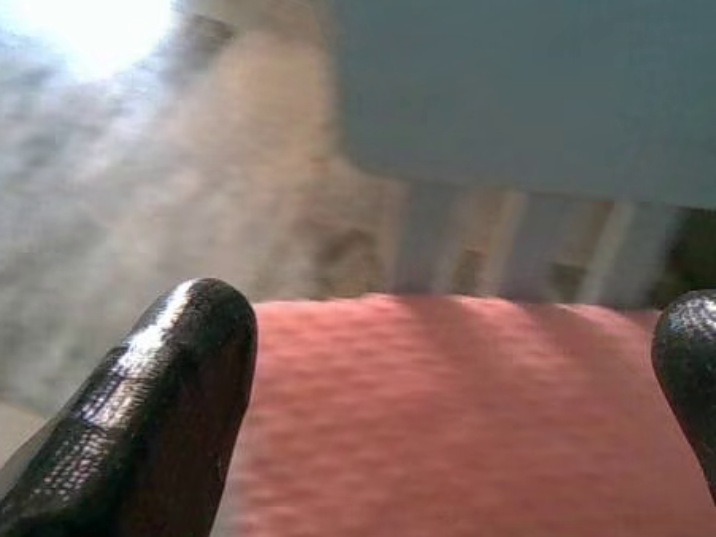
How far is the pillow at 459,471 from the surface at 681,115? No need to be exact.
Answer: 29 cm.
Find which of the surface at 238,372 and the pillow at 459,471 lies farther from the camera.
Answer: The pillow at 459,471.
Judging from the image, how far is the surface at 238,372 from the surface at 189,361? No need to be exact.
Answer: 2 cm.
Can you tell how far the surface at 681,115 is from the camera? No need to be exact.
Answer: 43 cm.
